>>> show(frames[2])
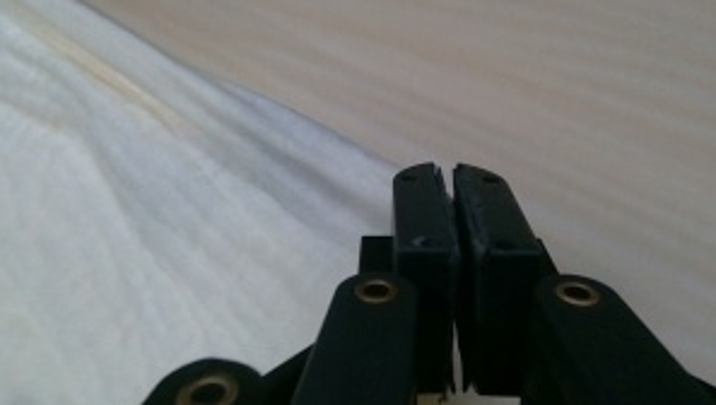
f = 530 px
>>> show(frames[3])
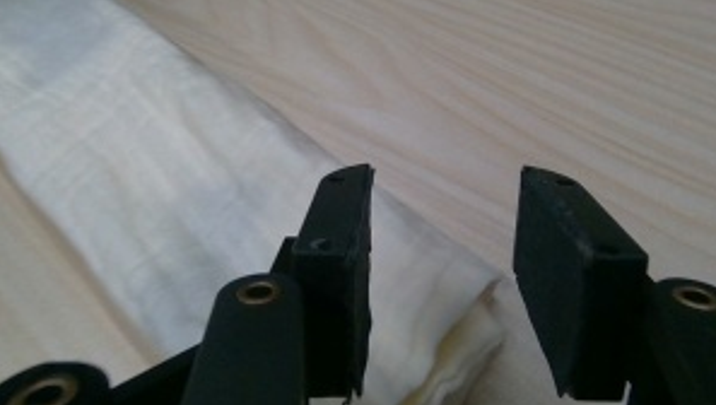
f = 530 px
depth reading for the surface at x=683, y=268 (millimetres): 149
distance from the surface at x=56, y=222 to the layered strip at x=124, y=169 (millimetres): 28
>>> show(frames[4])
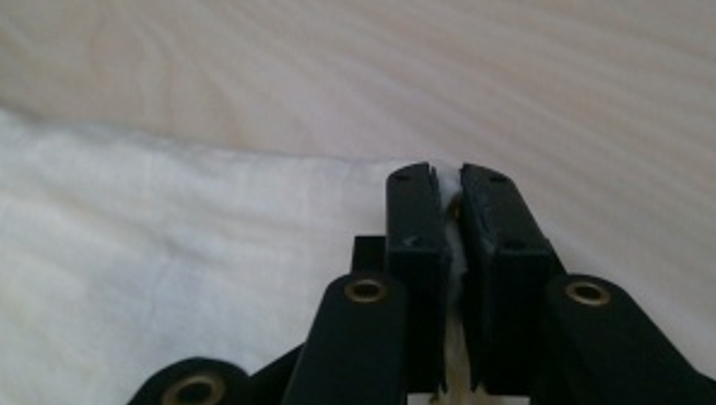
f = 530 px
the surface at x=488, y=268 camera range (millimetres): 73
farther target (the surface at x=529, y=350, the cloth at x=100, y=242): cloth at x=100, y=242
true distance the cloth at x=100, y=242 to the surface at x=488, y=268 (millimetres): 111
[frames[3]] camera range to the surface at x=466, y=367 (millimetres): 141
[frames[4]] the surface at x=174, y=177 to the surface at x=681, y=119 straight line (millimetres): 157
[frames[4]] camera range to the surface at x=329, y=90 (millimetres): 176
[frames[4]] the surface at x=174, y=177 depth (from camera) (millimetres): 155
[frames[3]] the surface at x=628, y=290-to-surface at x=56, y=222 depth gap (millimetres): 118
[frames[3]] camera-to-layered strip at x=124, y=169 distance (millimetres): 190
